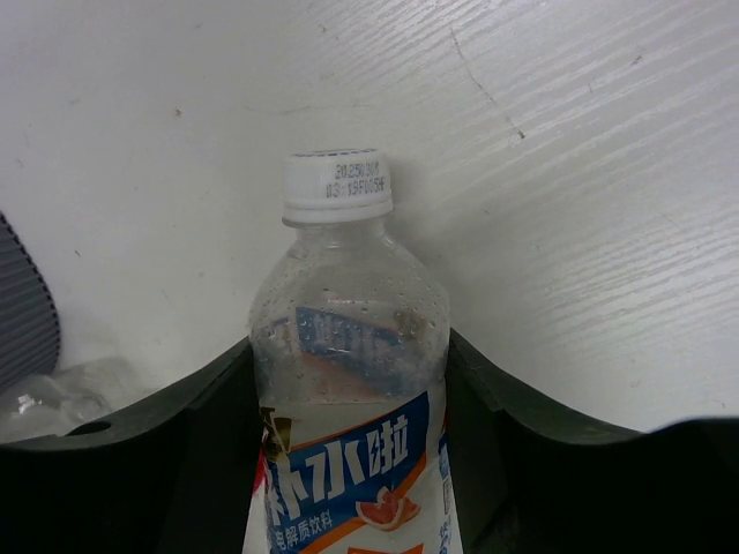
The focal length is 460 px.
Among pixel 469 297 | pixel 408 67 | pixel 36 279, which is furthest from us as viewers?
pixel 36 279

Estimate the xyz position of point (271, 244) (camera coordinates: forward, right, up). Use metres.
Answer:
(0.182, -0.040, 0.014)

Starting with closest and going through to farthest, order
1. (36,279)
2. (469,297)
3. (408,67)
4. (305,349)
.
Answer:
(305,349) < (408,67) < (469,297) < (36,279)

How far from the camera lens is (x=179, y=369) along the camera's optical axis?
217 mm

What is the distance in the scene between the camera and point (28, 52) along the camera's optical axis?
0.585 ft

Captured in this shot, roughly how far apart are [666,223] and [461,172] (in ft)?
0.222

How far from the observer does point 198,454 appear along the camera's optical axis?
84 mm

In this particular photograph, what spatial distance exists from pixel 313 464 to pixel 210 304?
0.100 metres

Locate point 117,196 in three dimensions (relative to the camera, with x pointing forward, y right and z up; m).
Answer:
(0.192, -0.108, 0.035)

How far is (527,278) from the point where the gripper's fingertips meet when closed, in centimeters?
6.5

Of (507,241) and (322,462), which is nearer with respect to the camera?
(322,462)

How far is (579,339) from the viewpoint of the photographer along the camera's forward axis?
16.5cm

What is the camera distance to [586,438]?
61mm

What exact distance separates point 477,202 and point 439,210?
13mm

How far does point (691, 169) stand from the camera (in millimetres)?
139

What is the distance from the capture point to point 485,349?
0.176 m

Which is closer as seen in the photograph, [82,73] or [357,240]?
[357,240]

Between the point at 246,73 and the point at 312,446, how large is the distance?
127mm

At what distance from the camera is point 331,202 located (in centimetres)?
12.1

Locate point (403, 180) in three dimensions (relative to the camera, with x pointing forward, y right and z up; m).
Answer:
(0.161, 0.011, 0.035)

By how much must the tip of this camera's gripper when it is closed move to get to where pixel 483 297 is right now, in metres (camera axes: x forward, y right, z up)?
(0.019, 0.046, 0.013)

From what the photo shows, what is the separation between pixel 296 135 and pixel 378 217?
57mm

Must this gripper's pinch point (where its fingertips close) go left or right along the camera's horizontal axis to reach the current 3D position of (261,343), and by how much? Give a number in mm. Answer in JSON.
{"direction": "left", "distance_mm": 25}

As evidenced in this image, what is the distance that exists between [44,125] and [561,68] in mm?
201

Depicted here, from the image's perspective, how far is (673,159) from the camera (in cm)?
13.9

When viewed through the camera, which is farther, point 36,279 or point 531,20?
point 36,279

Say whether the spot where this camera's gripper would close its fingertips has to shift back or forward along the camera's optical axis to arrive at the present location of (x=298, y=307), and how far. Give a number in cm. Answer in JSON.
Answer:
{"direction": "back", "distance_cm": 2.5}
